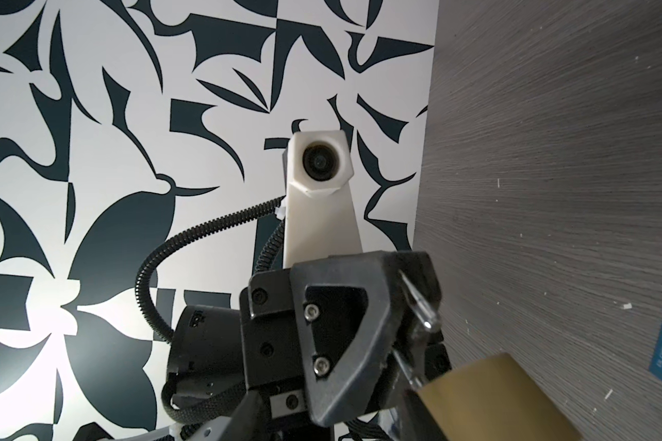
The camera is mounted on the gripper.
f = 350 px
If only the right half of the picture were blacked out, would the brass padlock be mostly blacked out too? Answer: yes
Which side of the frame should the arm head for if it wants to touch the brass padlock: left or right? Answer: right
